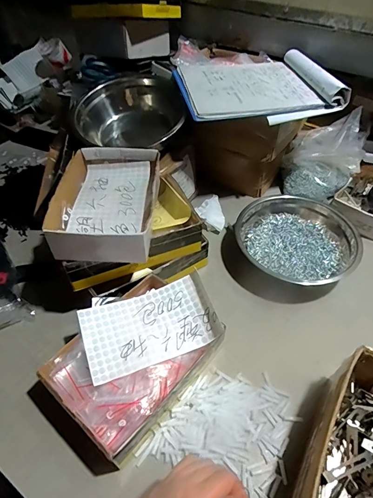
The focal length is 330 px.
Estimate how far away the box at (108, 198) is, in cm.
58.6
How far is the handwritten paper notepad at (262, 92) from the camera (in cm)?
72.0
